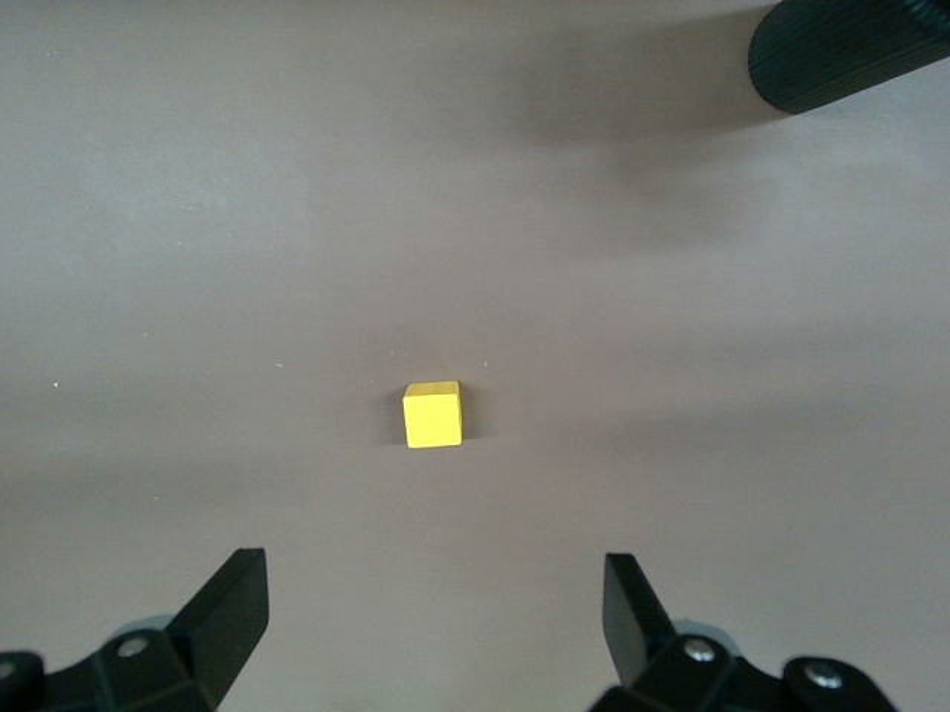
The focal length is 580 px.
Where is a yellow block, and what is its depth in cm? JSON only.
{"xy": [431, 404], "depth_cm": 51.3}
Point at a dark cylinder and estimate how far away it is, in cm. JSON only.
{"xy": [820, 52], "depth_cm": 40.1}
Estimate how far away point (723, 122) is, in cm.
52.1
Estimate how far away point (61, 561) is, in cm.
59.8
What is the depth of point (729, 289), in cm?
55.1
